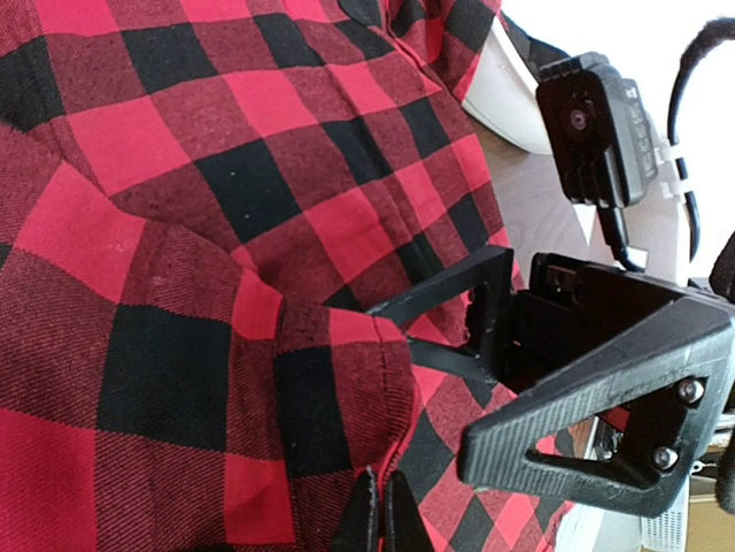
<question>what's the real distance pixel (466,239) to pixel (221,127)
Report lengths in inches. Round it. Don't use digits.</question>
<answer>seven inches</answer>
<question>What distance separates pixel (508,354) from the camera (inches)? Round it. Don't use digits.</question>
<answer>seven inches</answer>
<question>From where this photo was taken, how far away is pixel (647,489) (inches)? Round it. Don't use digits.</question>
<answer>three inches</answer>
